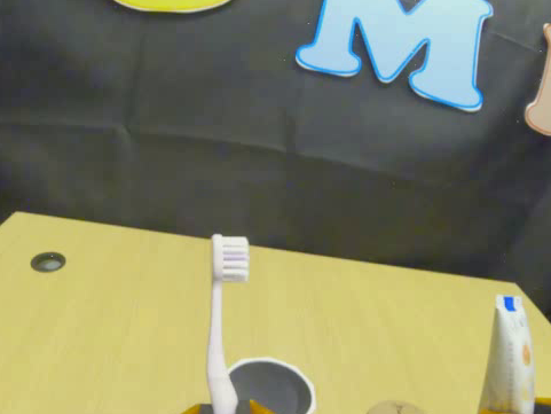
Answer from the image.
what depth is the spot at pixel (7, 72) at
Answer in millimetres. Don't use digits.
Five hundred thirty-six millimetres

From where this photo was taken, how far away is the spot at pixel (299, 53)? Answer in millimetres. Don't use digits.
Six hundred twelve millimetres

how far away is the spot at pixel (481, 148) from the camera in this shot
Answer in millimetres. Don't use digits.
Seven hundred fifty-seven millimetres

